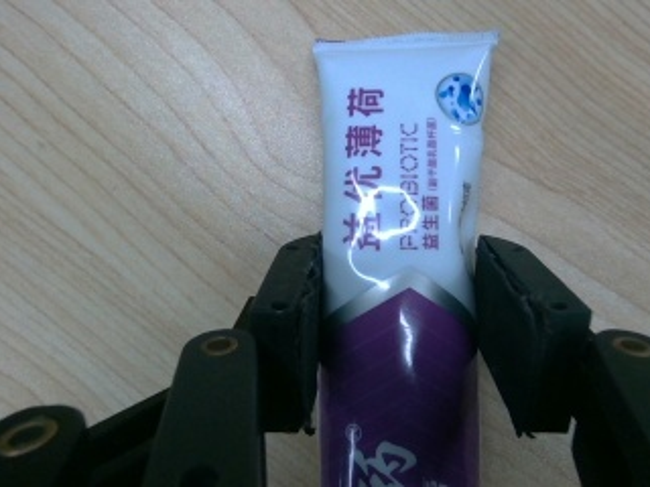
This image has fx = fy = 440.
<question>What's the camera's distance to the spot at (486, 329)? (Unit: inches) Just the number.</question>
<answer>3.3</answer>
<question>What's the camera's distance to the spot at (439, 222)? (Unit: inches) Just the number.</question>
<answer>3.4</answer>
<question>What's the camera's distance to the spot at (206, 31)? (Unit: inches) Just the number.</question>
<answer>4.8</answer>
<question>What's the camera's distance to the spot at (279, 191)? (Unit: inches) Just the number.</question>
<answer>4.6</answer>
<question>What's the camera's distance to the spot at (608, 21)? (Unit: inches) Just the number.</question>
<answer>4.5</answer>
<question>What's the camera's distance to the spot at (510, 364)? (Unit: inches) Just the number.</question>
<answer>2.9</answer>
